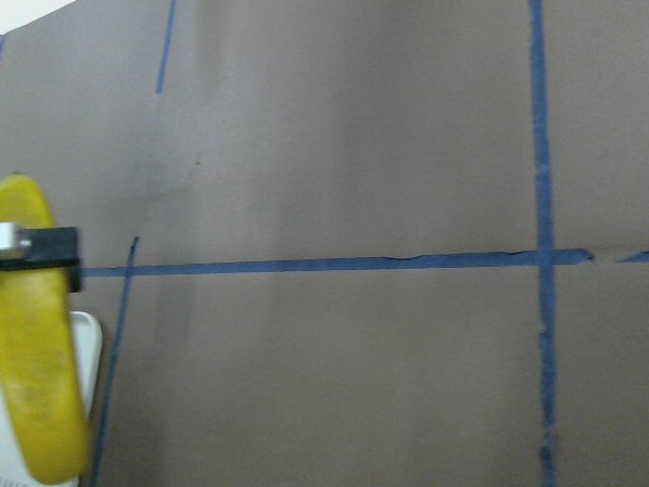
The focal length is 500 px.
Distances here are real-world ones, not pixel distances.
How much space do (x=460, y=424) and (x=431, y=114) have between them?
0.23m

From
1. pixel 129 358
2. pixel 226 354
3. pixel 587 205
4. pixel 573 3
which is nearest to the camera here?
pixel 587 205

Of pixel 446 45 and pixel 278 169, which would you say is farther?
pixel 278 169

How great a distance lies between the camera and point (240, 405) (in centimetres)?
42.3

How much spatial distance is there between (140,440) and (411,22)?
1.467 feet

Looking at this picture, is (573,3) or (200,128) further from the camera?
(200,128)

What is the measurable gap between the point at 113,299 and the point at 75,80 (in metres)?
0.33

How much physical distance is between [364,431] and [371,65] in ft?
0.98

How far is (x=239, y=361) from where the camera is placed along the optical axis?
43.3cm

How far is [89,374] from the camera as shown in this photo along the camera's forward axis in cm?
51.0

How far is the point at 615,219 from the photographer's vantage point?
1.036 ft

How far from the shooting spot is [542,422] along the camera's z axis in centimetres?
31.1

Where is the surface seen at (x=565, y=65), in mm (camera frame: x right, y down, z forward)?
(169, -125, 351)

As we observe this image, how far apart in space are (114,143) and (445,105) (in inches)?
15.65

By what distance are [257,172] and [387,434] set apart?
0.25m

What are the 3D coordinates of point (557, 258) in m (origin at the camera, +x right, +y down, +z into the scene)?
(0.151, 0.010, 0.327)

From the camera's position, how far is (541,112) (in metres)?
0.35

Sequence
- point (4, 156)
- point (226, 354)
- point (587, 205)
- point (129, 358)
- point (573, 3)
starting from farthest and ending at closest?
point (4, 156)
point (129, 358)
point (226, 354)
point (573, 3)
point (587, 205)

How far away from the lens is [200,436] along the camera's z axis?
43.5 centimetres

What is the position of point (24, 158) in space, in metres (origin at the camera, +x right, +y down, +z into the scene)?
(-0.416, -0.117, 0.686)

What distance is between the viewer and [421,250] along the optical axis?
374 mm

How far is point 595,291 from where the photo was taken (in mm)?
313
